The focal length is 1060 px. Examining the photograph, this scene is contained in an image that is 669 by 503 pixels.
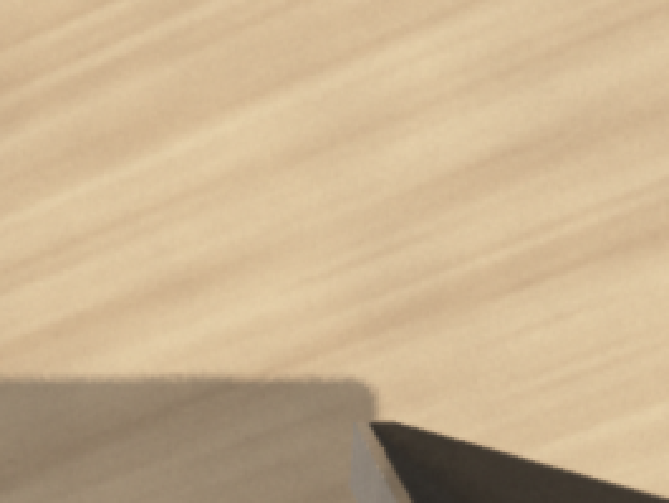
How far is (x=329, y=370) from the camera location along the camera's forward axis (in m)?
0.177

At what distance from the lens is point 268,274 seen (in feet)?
0.564

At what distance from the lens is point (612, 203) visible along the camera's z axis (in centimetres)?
17.8

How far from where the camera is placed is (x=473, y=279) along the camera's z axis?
17.7 centimetres

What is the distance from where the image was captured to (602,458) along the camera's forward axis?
0.618 ft

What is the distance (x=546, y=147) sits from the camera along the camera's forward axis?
17.4 cm

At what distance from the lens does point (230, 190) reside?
0.167 meters

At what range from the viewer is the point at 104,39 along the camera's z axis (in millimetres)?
158
